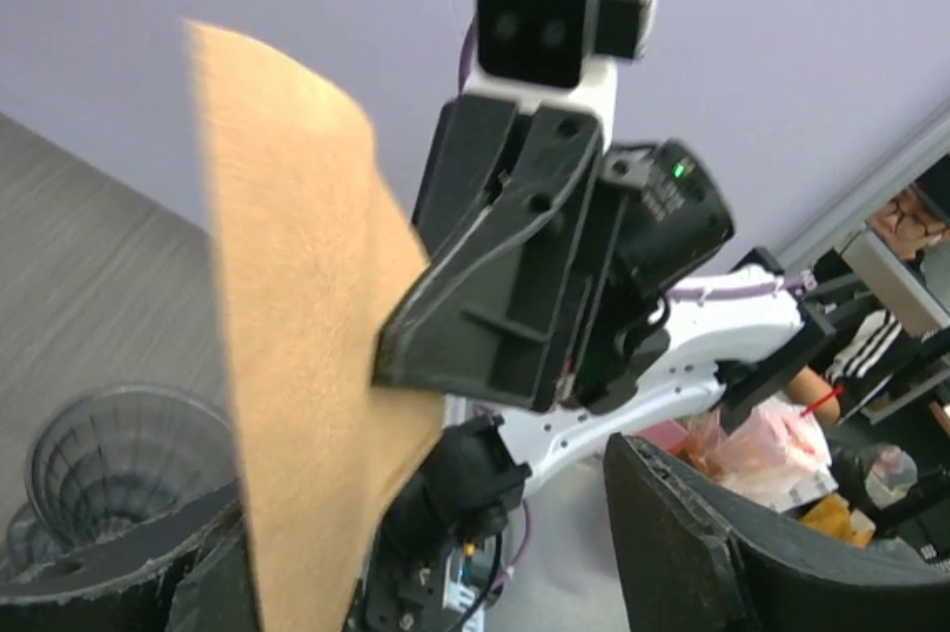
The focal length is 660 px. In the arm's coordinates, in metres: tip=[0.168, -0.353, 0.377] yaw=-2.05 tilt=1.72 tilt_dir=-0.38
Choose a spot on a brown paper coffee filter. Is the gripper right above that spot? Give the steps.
Brown paper coffee filter: at (316, 248)
Spot straight below the gripper: below the picture
Gap right in the picture ≈ -0.052 m
Gap up in the picture ≈ -0.009 m, ignoring height (the point only appears above the landing spot because of the viewpoint)
Picture right, in the arm's axes = (cos(yaw), sin(yaw)) = (cos(-2.05), sin(-2.05)) = (-0.461, -0.887)
Picture up, in the arm's axes = (-sin(yaw), cos(yaw)) = (0.887, -0.461)
Move = gap right · picture right + gap up · picture up = -0.052 · (-0.461, -0.887) + (-0.009) · (0.887, -0.461) = (0.016, 0.050) m
New position = tip + move = (0.168, -0.353) + (0.016, 0.050) = (0.184, -0.303) m
Length of the move = √(0.016² + 0.050²) = 0.052 m
Lined up (within 0.02 m)? 0.052 ≥ 0.02, so no
